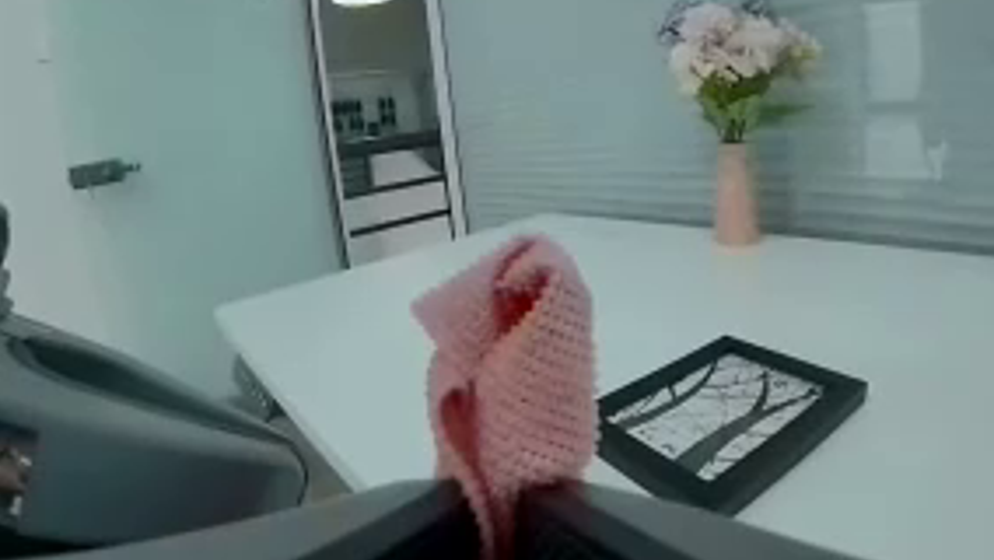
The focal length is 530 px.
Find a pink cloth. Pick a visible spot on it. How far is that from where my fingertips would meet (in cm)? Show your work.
Where the fingertips would meet: at (468, 464), depth ≈ 10.7 cm
Pink cloth: at (516, 355), depth ≈ 10.6 cm
Ahead = object depth - fingertip depth = 10.6 - 10.7 = -0.1 cm
Right of the fingertips ≈ 1.0 cm
Down from the fingertips ≈ -2.5 cm
Distance = sqrt(ahead^2 + right^2 + down^2) = sqrt((-0.1)^2 + 1.0^2 + (-2.5)^2) = 2.7 cm
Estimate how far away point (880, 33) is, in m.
0.517
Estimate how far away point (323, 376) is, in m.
0.414
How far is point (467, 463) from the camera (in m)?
0.104
